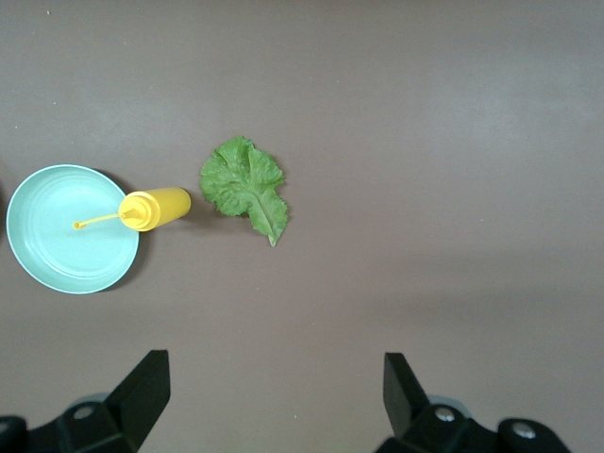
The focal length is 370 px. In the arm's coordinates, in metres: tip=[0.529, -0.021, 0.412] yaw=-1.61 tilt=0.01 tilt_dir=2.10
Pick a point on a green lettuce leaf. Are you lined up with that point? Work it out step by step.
Green lettuce leaf: at (242, 176)
Where the gripper would land: (296, 234)
Offset right in the picture: about -0.081 m
Offset up in the picture: about 0.091 m
Picture right, in the arm's axes = (cos(yaw), sin(yaw)) = (cos(-1.61), sin(-1.61)) = (-0.039, -0.999)
Picture up, in the arm's axes = (-sin(yaw), cos(yaw)) = (0.999, -0.039)
Move = offset right * picture right + offset up * picture up = -0.081 * (-0.039, -0.999) + 0.091 * (0.999, -0.039) = (0.094, 0.077) m
Target = tip + move = (0.529, -0.021) + (0.094, 0.077) = (0.623, 0.056) m
Length of the move = sqrt(0.094^2 + 0.077^2) = 0.122 m
Lined up (within 0.02 m)? 0.122 >= 0.02, so no
